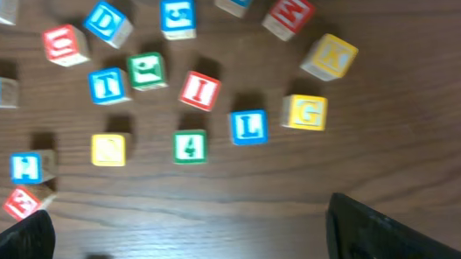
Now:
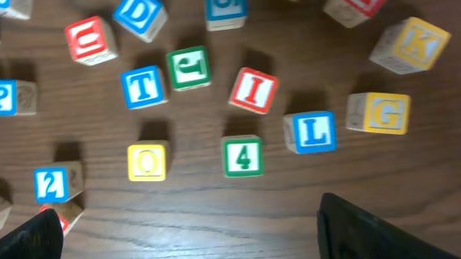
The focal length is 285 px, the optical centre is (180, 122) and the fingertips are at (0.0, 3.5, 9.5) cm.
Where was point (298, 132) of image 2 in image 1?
[235, 126]
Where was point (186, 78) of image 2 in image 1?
[144, 79]
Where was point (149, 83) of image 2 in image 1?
[112, 82]
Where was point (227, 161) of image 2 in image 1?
[176, 150]
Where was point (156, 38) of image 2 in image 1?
[122, 44]
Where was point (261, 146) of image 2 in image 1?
[205, 138]
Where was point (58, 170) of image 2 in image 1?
[32, 155]
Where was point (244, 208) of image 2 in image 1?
[194, 193]
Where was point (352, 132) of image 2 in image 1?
[285, 129]
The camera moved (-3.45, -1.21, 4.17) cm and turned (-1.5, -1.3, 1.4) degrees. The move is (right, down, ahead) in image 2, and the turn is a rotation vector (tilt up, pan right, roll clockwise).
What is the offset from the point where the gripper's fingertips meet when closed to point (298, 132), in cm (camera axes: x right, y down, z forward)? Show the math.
Match in image 1: (235, 126)
Lens distortion: small
With the camera's turn undone = (235, 126) rotated by (1.5, 1.3, -1.4) degrees = (242, 117)
Disparity in x = 242 - 298 = -56 px
Pixels from centre = 242 - 180 = 62 px
Depth = (focal length × move right - pixels from centre × move ahead) / disparity = (285 × (-3.45) - 62 × 4.17) / (-56) = (-983.25 - 258.54) / (-56) = -1241.79 / (-56) = 22.2 cm
Right of the camera = (x - centre x) × depth / focal length = (298 - 180) × 22.2 / 285 = 9.2 cm
Down from the camera = (y - centre y) × depth / focal length = (132 - 122) × 22.2 / 285 = 0.8 cm
Offset = (right, down, depth) - fingertips = (9.2, 0.8, 22.2) - (0.0, 3.5, 9.5) = (9.2, -2.7, 12.7) cm
Between the fingers? no
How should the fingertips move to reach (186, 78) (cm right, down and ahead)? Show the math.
Match in image 1: (144, 79)
Lens distortion: small
With the camera's turn undone = (144, 79) rotated by (1.5, 1.3, -1.4) degrees = (149, 72)
Disparity in x = 149 - 186 = -37 px
Pixels from centre = 149 - 180 = -31 px
Depth = (focal length × move right - pixels from centre × move ahead) / disparity = (285 × (-3.45) - (-31) × 4.17) / (-37) = (-983.25 - (-129.27)) / (-37) = -853.98 / (-37) = 23.1 cm
Right of the camera = (x - centre x) × depth / focal length = (186 - 180) × 23.1 / 285 = 0.5 cm
Down from the camera = (y - centre y) × depth / focal length = (78 - 122) × 23.1 / 285 = -3.6 cm
Offset = (right, down, depth) - fingertips = (0.5, -3.6, 23.1) - (0.0, 3.5, 9.5) = (0.5, -7.1, 13.6) cm
Between the fingers? no
